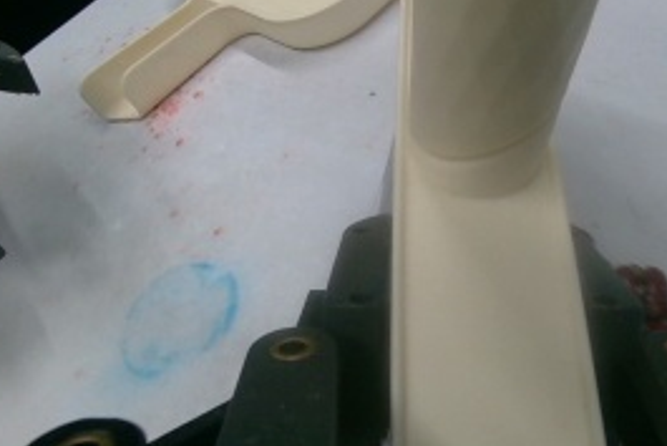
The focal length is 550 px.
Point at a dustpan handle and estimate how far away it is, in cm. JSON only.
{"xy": [142, 74], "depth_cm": 26.6}
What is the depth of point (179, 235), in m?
0.219
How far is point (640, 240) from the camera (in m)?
0.155
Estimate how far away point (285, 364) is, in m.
0.070
